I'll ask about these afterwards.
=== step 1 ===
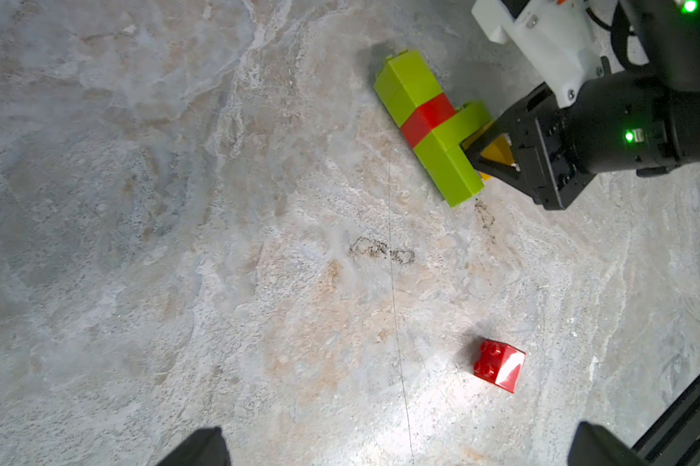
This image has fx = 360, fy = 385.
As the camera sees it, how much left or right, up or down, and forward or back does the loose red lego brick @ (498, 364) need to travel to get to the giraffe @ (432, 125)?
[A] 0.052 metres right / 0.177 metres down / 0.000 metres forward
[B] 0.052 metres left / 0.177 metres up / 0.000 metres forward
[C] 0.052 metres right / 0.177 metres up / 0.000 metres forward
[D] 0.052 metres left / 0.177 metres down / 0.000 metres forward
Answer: B
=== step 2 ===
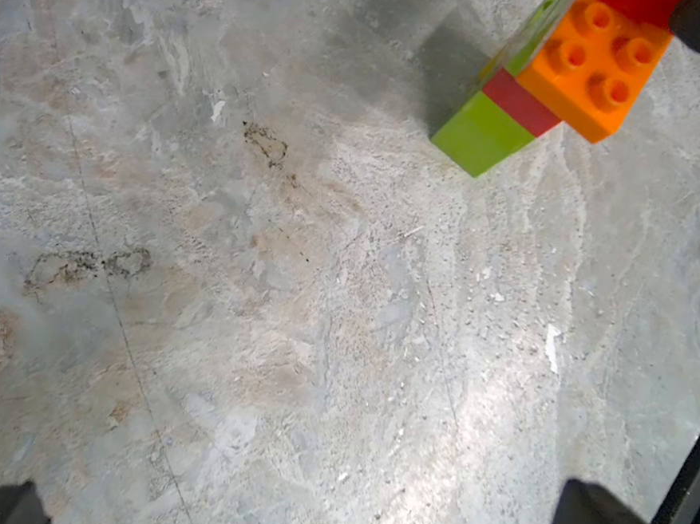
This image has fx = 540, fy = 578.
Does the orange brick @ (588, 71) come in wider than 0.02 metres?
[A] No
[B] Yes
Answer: B
